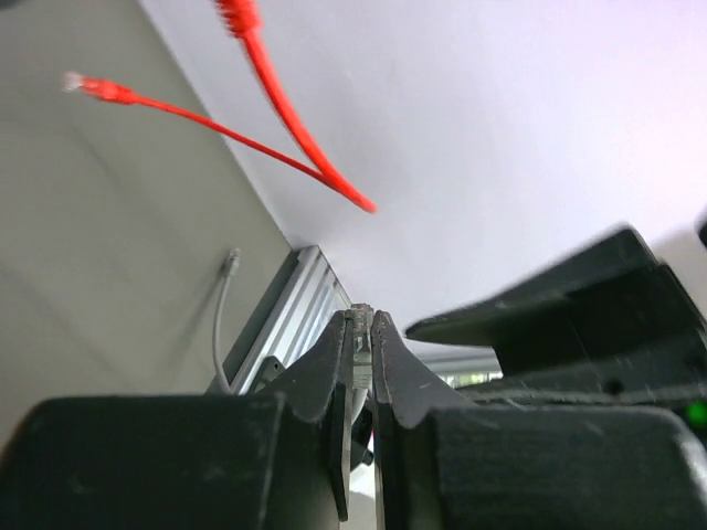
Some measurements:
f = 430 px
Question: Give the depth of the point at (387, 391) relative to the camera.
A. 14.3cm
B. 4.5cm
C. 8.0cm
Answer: C

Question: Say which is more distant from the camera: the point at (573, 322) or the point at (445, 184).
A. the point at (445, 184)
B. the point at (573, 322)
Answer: A

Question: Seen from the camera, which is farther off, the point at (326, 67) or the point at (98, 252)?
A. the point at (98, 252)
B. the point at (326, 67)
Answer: B

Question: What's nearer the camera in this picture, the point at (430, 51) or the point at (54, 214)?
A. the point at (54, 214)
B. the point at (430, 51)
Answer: A

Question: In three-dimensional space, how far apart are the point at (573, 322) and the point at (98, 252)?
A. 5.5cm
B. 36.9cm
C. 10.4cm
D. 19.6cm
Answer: B

